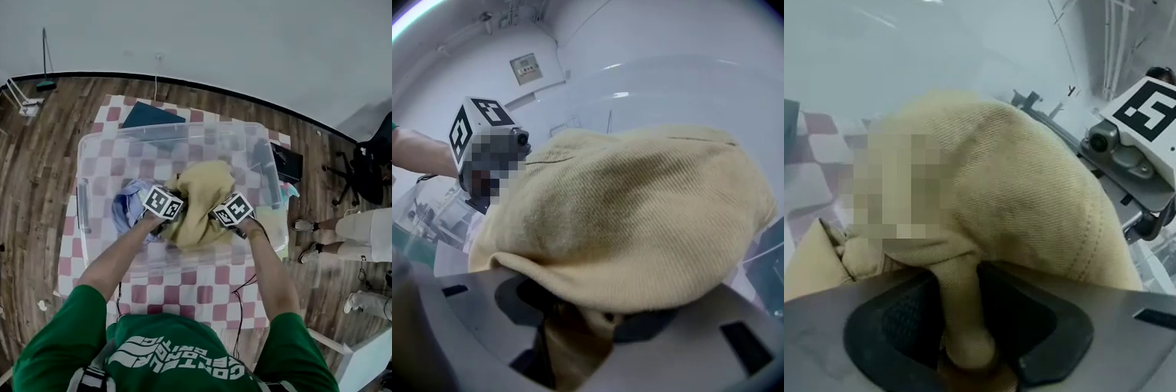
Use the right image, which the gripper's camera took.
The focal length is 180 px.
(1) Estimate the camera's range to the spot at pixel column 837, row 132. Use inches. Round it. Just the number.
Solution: 12
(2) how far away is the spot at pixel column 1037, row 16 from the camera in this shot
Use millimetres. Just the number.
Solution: 1277
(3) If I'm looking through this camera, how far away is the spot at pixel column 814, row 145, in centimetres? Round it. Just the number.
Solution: 25
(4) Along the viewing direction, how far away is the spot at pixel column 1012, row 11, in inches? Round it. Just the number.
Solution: 43
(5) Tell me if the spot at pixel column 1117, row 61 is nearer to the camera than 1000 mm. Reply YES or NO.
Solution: NO
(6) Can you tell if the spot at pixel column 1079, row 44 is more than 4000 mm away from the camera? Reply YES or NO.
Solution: NO
